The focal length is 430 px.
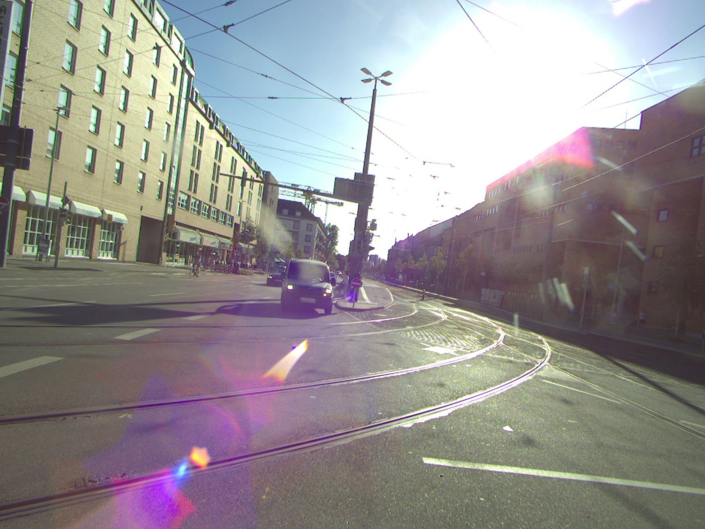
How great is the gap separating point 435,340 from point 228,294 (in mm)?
10825

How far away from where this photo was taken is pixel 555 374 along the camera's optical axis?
28.5 ft

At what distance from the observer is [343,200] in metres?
23.9

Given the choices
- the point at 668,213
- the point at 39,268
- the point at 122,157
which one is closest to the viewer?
the point at 39,268

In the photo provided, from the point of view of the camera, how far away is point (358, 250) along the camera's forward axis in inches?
945

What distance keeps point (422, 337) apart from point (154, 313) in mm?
6801

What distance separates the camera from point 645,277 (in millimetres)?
41179

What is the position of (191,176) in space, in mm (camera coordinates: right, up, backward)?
(-18687, 9784, -51416)

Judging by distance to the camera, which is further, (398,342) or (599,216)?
(599,216)

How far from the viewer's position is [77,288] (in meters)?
14.5

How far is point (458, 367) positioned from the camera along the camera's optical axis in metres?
8.24

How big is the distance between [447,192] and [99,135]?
87.6ft

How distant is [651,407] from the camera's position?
684 centimetres

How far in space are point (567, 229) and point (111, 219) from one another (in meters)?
47.0

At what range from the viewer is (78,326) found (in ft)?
25.5

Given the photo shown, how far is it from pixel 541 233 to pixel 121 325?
57849 millimetres

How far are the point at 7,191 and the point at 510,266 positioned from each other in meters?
53.7

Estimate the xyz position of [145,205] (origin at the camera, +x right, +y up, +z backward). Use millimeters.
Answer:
(-19034, 5225, -40675)

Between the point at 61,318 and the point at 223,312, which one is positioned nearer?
the point at 61,318

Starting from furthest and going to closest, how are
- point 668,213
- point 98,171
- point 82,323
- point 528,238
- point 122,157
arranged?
point 528,238, point 668,213, point 122,157, point 98,171, point 82,323

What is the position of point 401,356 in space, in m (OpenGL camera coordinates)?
(0.96, -1.75, -8.53)

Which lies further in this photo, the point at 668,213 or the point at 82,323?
the point at 668,213

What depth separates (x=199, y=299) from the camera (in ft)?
48.3
